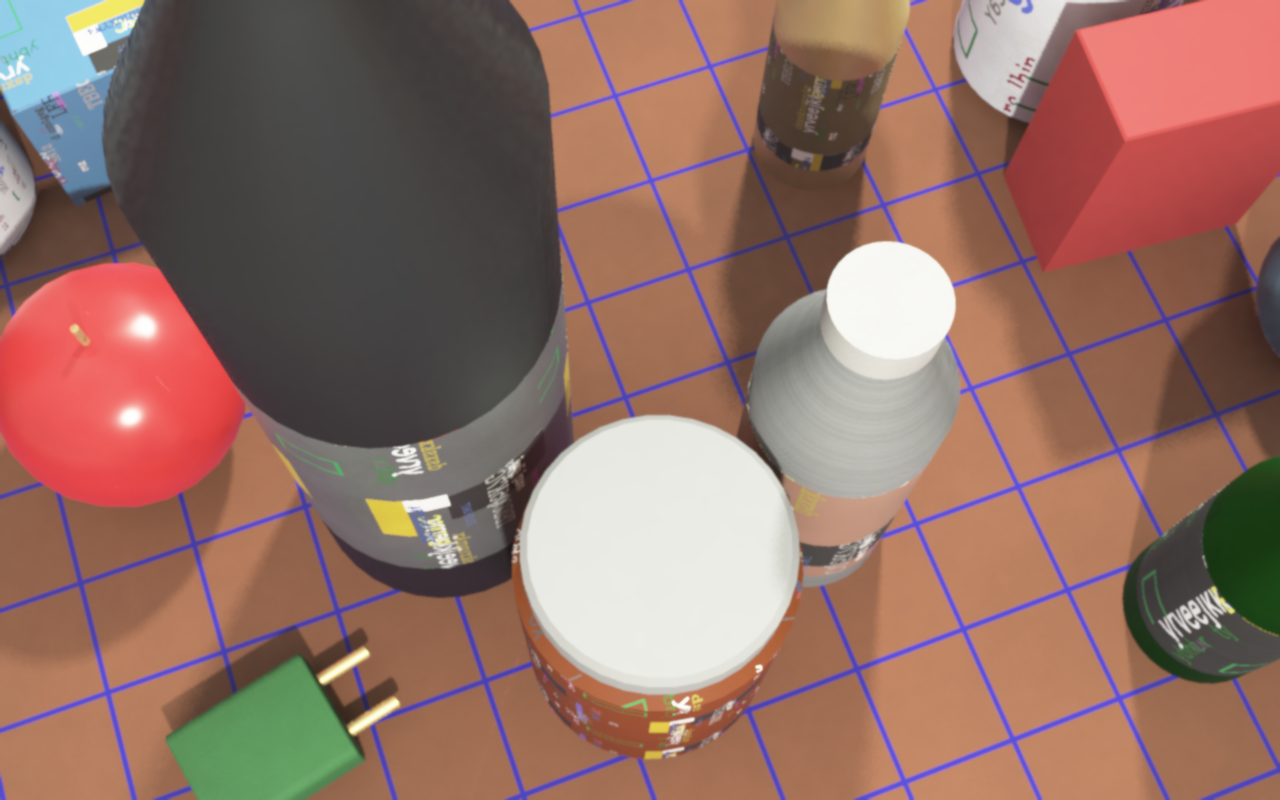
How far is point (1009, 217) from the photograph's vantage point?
1.813ft

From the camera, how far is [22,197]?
0.531 metres

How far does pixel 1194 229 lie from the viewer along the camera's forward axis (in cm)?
54.6

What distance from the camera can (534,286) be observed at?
0.327 meters

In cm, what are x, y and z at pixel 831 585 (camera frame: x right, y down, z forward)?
(6.4, 6.2, 50.3)

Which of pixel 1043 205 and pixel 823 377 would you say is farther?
pixel 1043 205

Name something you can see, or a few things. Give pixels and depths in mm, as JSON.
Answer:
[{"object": "box", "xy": [1152, 131], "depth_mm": 458}, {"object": "bottle", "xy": [854, 400], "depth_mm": 370}]

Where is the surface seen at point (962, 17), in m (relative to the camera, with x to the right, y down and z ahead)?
(0.120, -0.142, 0.558)

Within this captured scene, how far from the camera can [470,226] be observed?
282mm

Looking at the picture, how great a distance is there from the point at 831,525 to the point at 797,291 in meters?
0.132

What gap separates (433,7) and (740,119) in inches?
12.33

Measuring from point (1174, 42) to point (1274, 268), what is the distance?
0.288 feet

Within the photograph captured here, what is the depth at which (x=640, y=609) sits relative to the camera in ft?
1.228

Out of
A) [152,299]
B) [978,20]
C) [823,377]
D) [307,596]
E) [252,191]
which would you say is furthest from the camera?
[978,20]

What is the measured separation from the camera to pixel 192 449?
466mm

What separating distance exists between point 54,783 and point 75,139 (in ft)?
0.702

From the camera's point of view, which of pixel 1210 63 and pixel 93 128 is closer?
pixel 1210 63

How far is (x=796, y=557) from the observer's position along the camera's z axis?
38.1 cm
